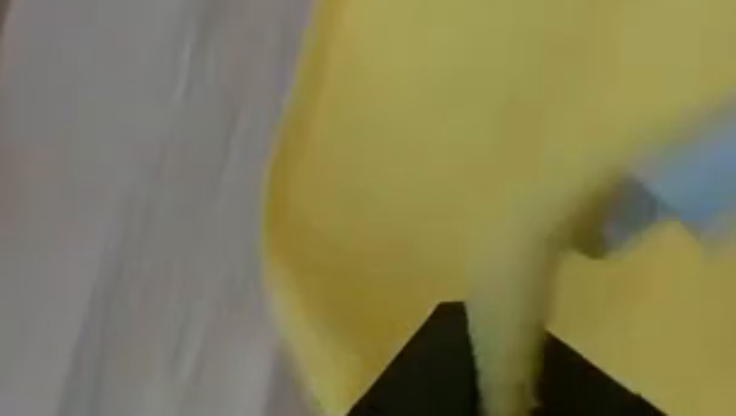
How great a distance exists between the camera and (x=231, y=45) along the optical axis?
177 millimetres

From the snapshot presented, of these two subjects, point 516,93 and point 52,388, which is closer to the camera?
point 516,93

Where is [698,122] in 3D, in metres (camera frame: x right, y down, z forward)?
(0.065, -0.017, 0.151)

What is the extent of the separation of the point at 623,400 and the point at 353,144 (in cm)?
11.0

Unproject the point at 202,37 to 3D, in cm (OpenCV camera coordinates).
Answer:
(-3.7, -3.8, 17.9)

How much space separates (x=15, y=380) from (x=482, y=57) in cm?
14.1

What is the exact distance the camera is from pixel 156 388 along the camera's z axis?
0.626 ft

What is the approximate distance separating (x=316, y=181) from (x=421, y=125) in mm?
27

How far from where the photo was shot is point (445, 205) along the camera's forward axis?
17.1 centimetres

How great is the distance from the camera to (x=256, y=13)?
17.4cm

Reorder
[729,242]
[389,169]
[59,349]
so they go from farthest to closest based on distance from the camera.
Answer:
[59,349]
[389,169]
[729,242]

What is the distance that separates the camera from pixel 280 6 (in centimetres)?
17.3

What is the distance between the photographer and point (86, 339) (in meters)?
0.195

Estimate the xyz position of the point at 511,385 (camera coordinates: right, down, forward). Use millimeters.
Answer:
(15, 19, 83)

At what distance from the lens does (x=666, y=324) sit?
0.513 feet

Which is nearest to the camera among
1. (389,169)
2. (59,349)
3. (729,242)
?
(729,242)

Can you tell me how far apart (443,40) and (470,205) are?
0.117ft

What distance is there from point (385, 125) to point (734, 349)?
8.5cm

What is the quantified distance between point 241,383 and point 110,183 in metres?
0.057

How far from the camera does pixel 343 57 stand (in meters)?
0.173

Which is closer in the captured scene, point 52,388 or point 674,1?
point 674,1

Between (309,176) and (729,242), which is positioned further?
(309,176)

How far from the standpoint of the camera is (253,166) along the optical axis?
17.8 centimetres
